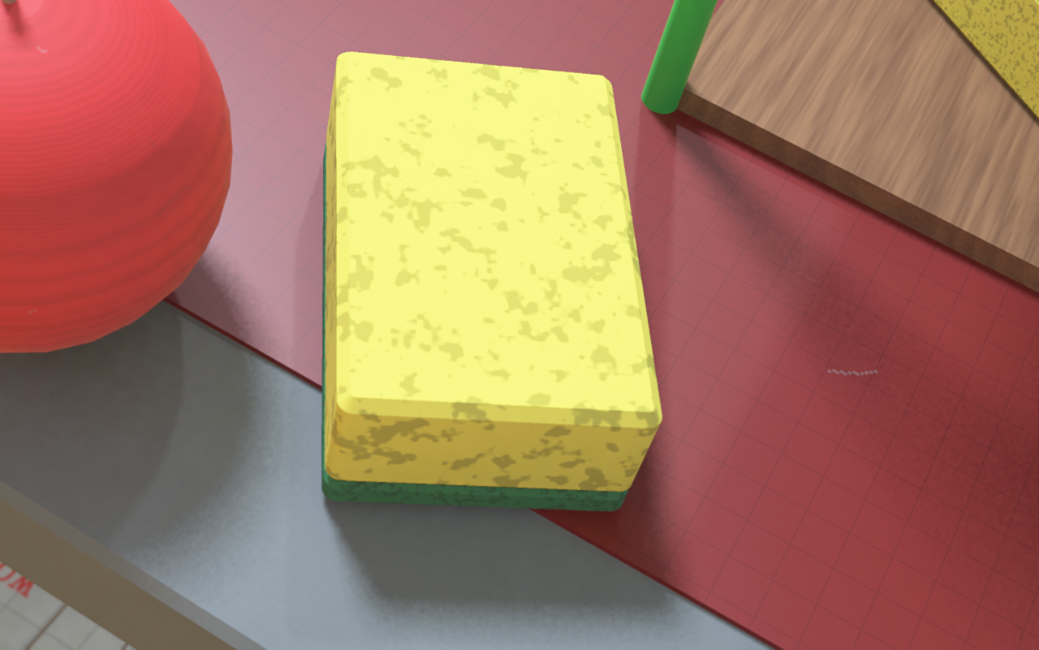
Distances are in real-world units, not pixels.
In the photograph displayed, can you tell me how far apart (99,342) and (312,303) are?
0.041 m

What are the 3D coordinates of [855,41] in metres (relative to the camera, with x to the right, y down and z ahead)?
(0.081, -0.068, 0.372)

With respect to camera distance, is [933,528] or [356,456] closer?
[356,456]

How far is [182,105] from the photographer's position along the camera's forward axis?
25.2cm

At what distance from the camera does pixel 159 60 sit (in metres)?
0.250

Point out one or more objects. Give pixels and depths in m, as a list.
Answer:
- sponge [480,290]: 0.271 m

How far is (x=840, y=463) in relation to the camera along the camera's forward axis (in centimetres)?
30.2

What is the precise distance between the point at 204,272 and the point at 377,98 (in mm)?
48

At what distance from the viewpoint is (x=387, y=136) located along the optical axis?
290 millimetres

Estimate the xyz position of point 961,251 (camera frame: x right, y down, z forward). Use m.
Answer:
(0.098, -0.016, 0.344)

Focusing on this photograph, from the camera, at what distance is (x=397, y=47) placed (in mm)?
349

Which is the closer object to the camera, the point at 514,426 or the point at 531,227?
the point at 514,426

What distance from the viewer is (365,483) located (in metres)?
0.272

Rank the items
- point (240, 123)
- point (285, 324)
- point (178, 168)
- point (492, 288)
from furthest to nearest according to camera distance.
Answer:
1. point (240, 123)
2. point (285, 324)
3. point (492, 288)
4. point (178, 168)

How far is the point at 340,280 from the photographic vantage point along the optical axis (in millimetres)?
269

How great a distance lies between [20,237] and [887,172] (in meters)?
0.193

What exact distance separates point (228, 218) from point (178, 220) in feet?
0.181

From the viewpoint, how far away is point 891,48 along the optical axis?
0.373 metres
